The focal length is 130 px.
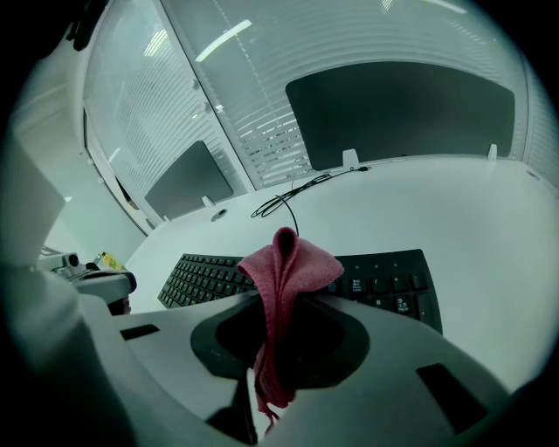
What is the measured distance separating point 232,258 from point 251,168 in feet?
1.131

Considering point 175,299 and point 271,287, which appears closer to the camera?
point 271,287

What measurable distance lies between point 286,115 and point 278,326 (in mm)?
438

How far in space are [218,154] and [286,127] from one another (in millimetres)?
273

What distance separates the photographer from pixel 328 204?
0.818 ft

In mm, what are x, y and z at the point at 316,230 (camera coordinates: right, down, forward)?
(56, 10, 211)

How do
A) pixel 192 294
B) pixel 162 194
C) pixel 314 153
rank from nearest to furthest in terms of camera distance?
pixel 192 294, pixel 314 153, pixel 162 194

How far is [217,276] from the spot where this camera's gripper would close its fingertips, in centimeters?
12.3

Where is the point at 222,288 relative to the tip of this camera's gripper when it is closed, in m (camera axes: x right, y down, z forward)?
(-0.077, 0.036, 0.058)

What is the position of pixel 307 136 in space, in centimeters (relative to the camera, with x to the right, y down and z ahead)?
(6.5, -22.6, 29.7)

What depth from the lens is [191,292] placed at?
0.594 feet

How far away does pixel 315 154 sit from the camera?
1.064 ft

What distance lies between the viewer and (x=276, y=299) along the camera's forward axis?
0.086 metres

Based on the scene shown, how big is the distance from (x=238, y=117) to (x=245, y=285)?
0.454 meters

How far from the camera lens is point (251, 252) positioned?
9.23 inches

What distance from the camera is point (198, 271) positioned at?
8.26 inches

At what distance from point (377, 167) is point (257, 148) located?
35.9 centimetres

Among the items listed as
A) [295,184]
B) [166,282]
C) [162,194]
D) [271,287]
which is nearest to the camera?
[271,287]

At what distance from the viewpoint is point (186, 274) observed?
21.7 centimetres

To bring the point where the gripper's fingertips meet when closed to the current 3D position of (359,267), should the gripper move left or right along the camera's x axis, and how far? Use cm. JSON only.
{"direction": "right", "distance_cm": 8.5}

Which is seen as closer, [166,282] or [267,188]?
[166,282]

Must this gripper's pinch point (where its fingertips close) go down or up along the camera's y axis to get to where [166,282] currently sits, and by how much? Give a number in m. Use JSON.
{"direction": "down", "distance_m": 0.079}

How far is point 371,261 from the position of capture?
11.7 centimetres

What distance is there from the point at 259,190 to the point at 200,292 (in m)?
0.377

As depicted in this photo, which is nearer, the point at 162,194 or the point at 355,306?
the point at 355,306

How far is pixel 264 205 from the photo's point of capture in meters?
0.347

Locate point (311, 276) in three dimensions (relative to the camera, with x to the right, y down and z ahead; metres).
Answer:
(0.022, 0.038, 0.093)
